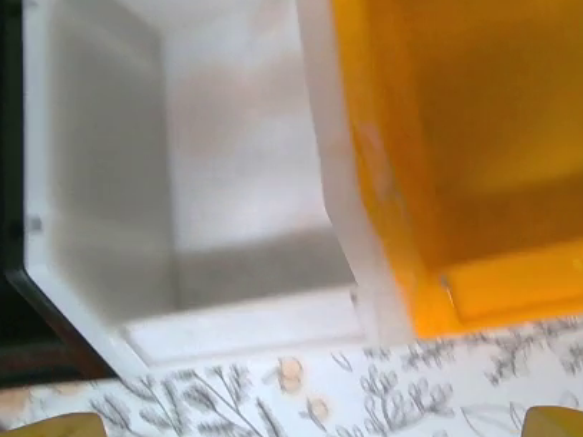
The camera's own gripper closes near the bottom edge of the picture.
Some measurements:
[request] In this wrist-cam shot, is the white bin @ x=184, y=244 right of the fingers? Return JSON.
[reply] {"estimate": false}
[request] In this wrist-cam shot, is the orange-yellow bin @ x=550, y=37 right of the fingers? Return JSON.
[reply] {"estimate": true}
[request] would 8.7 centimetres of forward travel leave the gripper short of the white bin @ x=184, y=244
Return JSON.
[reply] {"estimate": true}
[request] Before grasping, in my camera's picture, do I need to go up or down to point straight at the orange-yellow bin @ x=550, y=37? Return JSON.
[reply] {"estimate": "up"}
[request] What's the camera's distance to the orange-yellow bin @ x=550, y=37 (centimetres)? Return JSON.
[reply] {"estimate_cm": 21.9}
